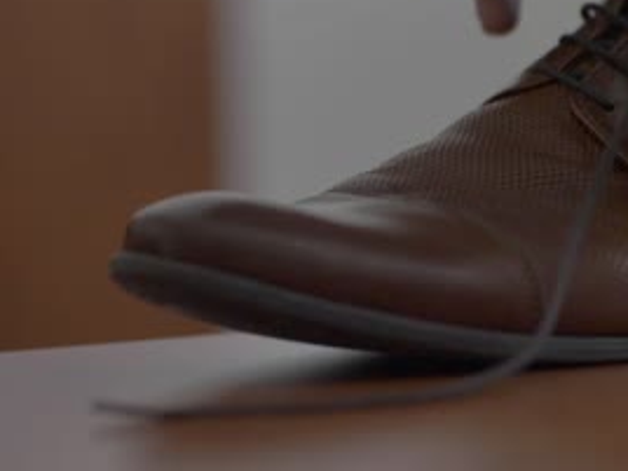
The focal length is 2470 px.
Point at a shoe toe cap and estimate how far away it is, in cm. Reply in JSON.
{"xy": [350, 254], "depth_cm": 79.5}
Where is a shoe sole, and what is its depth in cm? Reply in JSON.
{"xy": [427, 338], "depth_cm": 80.7}
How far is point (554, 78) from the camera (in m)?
0.917
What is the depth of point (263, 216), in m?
0.785
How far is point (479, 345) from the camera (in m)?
0.820
